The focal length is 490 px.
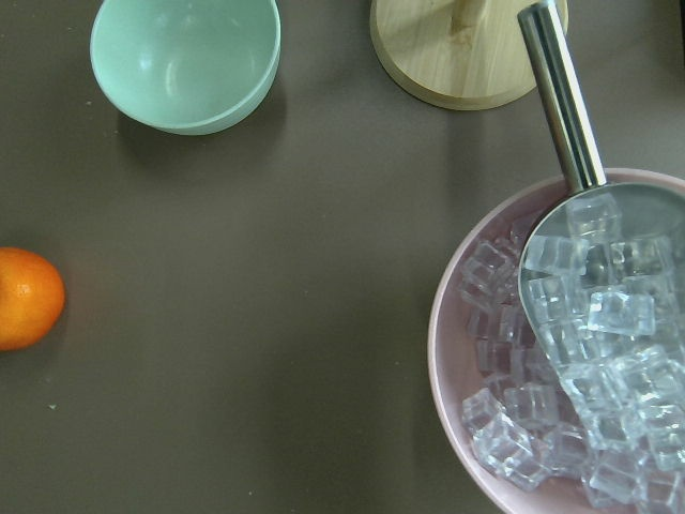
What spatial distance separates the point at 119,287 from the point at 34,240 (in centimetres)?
8.0

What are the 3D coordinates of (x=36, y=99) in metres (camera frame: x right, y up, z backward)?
(-0.251, 0.128, -0.404)

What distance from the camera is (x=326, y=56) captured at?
39.2cm

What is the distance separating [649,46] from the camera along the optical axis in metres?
0.374

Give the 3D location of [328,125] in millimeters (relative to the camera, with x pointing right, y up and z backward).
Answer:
(-12, 100, -382)

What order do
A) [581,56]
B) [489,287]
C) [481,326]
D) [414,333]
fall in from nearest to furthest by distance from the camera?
1. [489,287]
2. [481,326]
3. [414,333]
4. [581,56]

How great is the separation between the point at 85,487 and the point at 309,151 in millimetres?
295

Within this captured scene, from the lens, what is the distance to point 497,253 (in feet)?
0.961

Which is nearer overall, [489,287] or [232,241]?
[489,287]

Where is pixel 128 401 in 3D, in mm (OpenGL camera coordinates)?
(-157, -106, -361)

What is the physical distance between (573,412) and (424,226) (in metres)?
0.156

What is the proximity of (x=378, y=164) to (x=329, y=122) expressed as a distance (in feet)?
0.167

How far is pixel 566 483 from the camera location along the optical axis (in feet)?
0.947

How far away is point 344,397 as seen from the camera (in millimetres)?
350

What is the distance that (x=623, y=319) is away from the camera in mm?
261

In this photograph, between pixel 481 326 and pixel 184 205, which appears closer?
pixel 481 326

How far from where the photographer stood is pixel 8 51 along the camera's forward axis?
0.413 m

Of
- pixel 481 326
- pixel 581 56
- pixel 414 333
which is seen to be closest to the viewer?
pixel 481 326

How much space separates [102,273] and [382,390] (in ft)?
0.748

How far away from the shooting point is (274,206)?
0.375 meters

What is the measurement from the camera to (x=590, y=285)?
266 mm

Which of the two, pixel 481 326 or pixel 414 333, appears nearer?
pixel 481 326

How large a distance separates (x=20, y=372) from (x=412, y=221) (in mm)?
314
